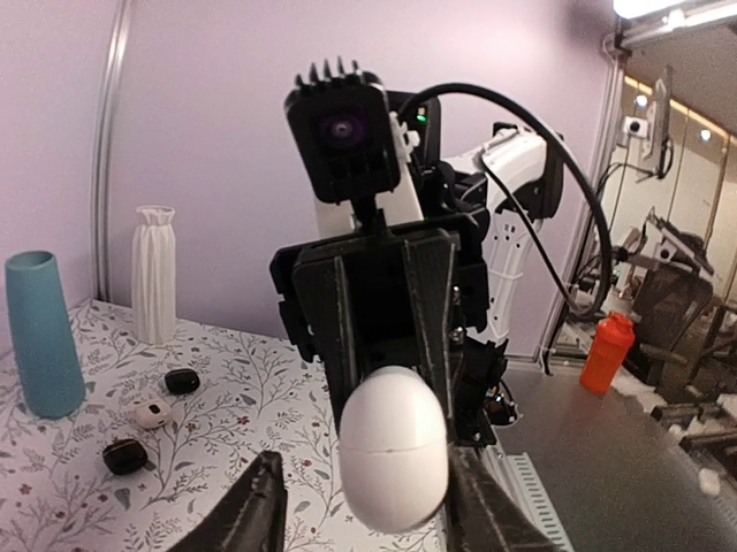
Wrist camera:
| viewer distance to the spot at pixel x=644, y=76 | 63.6 cm. |
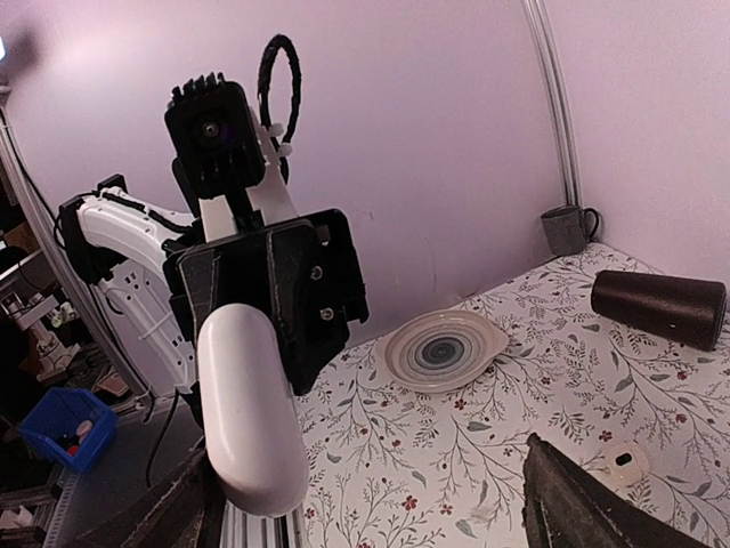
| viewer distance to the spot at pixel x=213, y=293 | 14.6 cm. |
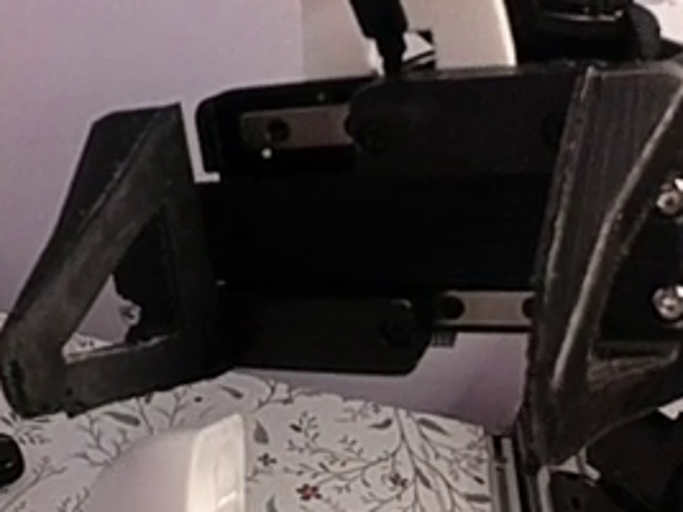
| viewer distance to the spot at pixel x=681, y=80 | 15.0 cm. |
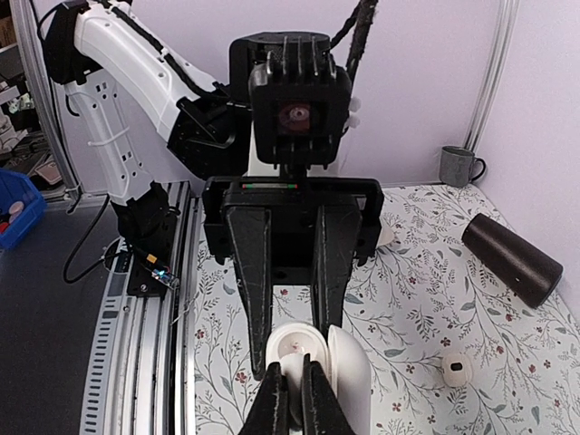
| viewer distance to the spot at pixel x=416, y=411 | 33.6 cm. |
